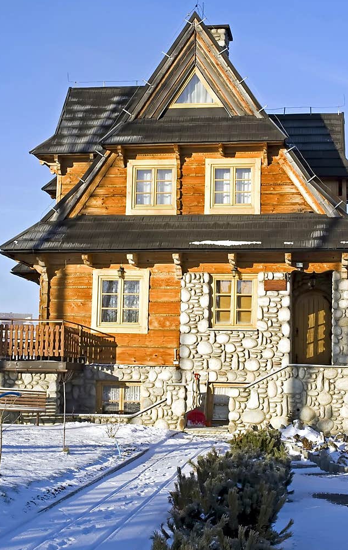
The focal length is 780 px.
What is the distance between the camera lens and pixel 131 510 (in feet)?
32.8

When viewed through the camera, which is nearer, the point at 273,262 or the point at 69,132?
the point at 273,262

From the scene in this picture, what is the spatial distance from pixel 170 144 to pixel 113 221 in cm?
263

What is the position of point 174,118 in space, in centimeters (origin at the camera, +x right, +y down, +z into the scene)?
(0, -443, 2197)

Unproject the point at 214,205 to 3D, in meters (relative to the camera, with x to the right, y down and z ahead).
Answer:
(1.11, -1.92, 21.22)

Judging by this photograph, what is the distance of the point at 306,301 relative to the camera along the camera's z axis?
22425 millimetres

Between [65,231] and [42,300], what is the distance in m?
2.05

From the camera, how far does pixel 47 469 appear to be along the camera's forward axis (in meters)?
11.8

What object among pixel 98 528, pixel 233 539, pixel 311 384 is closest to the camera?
pixel 233 539

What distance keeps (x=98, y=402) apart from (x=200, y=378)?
9.40 ft

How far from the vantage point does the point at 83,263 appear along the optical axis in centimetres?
2135

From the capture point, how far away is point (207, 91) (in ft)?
72.5

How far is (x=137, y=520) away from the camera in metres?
9.52

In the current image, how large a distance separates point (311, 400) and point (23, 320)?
7.66m

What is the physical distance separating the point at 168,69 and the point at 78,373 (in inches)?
347

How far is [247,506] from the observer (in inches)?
340

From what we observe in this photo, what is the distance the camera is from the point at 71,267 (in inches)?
847

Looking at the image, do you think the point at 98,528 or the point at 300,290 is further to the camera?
the point at 300,290

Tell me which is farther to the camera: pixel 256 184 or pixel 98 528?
pixel 256 184

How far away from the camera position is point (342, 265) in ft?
65.2

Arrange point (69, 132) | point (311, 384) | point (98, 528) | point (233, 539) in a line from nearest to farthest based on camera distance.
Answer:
point (233, 539)
point (98, 528)
point (311, 384)
point (69, 132)

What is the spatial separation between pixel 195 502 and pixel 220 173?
13684mm

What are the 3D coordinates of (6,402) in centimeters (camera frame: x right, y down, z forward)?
(-415, 315, 1927)
